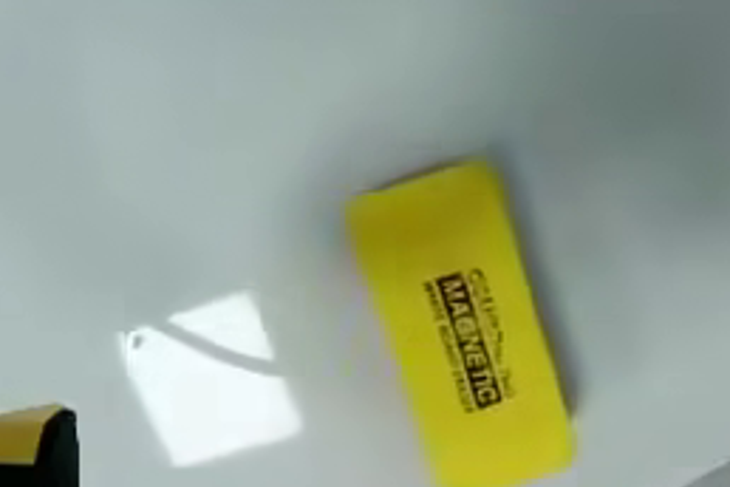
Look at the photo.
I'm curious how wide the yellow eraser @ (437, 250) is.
4.4 centimeters
